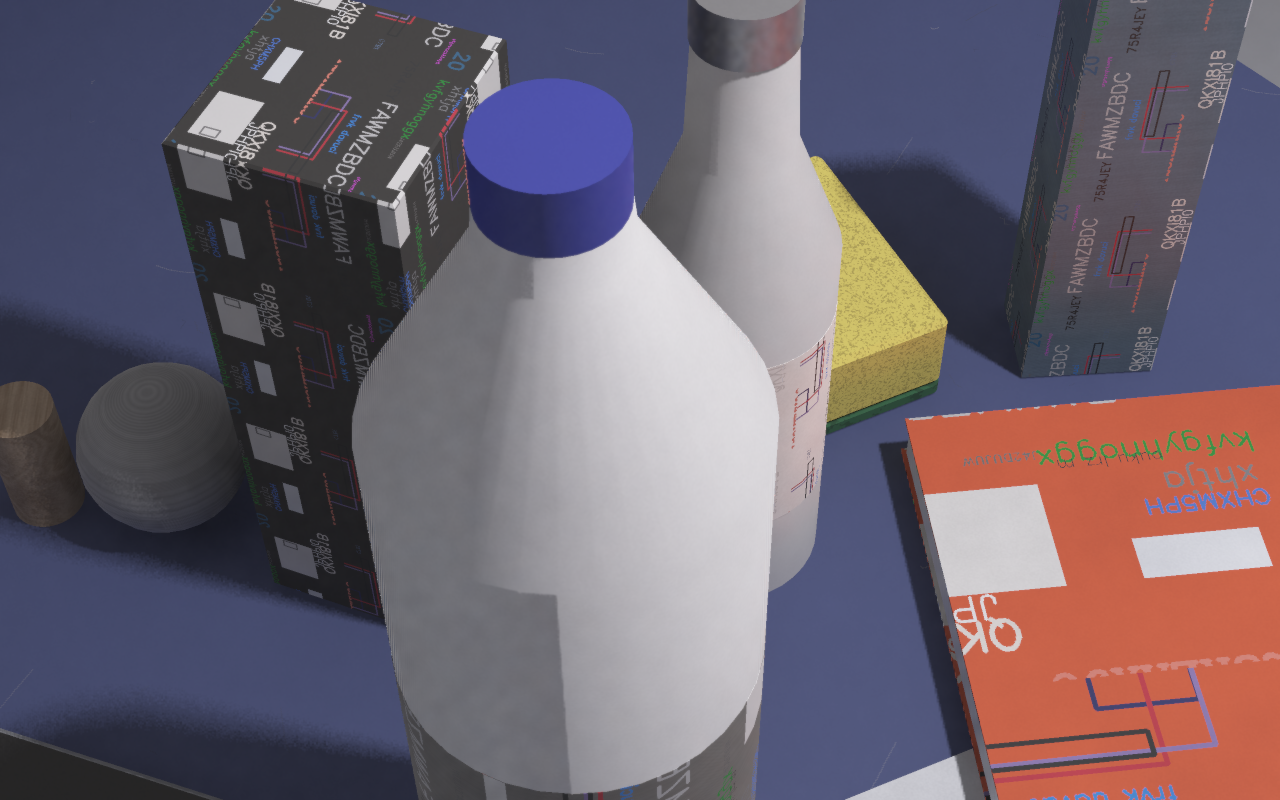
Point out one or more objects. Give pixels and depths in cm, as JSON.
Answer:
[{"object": "cylinder", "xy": [37, 457], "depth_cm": 67.2}, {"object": "box", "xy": [322, 245], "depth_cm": 53.6}]

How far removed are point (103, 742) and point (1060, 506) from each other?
0.317 meters

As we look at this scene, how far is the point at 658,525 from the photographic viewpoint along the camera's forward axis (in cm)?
39.3

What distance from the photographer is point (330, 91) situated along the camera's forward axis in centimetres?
54.1

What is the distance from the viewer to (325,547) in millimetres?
651

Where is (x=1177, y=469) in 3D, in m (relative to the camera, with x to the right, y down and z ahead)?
(0.179, 0.023, 0.684)

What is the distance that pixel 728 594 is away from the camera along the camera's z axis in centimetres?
42.1

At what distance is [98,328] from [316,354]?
21.3 centimetres

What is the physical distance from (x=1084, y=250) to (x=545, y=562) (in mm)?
348

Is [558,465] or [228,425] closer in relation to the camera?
[558,465]

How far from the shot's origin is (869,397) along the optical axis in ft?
2.343

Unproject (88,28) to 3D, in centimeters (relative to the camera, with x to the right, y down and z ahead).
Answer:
(-23.3, -15.7, 86.6)

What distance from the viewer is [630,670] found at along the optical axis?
41.9 centimetres

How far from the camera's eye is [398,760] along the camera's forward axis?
63.8cm

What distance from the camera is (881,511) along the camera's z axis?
0.698m

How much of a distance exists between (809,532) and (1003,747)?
9.9 centimetres

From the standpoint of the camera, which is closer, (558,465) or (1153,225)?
(558,465)

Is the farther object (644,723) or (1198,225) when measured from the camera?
(1198,225)
